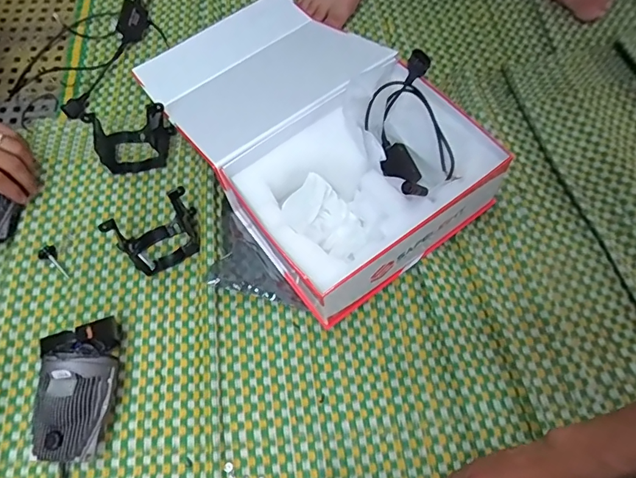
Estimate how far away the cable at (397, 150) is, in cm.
55.7
